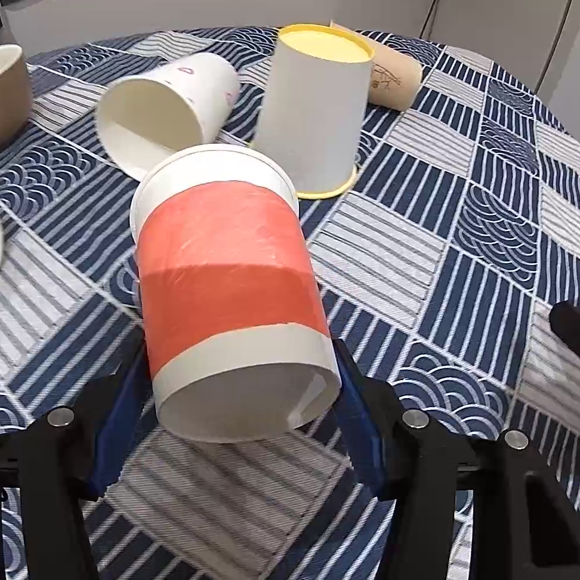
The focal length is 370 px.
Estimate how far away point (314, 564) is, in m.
0.110
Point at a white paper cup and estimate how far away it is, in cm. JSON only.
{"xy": [171, 110], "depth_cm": 20.3}
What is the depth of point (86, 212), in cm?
21.8
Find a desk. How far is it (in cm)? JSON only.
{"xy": [505, 235], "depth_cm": 21.5}
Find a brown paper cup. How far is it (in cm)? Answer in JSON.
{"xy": [395, 77], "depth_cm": 25.9}
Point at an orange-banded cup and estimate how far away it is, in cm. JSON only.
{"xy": [231, 289], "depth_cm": 9.6}
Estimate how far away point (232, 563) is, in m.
0.111
